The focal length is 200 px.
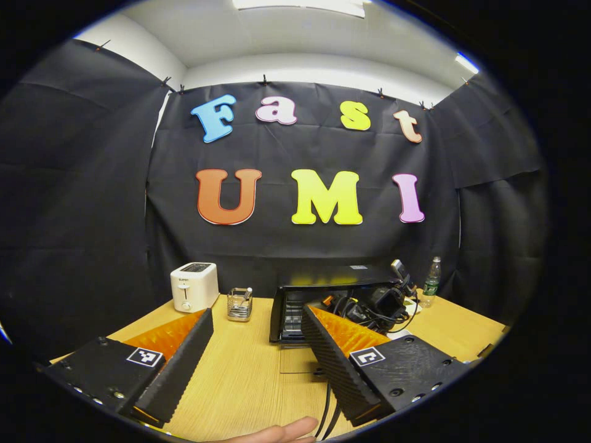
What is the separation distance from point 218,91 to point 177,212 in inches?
35.37

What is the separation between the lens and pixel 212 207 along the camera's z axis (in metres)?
0.86

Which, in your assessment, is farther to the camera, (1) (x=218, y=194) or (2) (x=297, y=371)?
(1) (x=218, y=194)

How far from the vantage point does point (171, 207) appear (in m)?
0.83

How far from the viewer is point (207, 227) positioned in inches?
33.43

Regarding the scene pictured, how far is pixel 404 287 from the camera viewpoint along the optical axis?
35.1 centimetres

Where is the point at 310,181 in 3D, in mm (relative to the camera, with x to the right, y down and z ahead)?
(77, -220, 934)

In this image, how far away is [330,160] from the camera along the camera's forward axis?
3.143 feet

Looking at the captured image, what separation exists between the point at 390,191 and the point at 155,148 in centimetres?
133.5

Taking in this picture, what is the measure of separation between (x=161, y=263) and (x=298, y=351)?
83.2cm

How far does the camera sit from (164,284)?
819 millimetres

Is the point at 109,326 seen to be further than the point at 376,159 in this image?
No

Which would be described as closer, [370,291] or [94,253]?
[370,291]

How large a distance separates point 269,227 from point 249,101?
82.7cm

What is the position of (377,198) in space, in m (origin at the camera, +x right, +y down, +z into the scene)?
(0.431, -0.135, 0.964)

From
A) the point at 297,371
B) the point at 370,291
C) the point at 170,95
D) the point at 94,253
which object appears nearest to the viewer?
the point at 297,371

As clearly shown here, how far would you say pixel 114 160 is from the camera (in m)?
0.61

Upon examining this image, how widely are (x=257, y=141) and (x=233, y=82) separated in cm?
63.0

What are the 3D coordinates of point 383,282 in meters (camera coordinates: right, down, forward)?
(0.225, 0.166, 0.437)

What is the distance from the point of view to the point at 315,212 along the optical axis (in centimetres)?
93.2

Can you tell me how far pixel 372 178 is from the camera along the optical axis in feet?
3.22

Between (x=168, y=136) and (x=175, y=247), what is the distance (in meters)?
0.72

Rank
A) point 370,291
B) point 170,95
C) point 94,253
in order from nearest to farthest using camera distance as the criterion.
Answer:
point 370,291 < point 94,253 < point 170,95
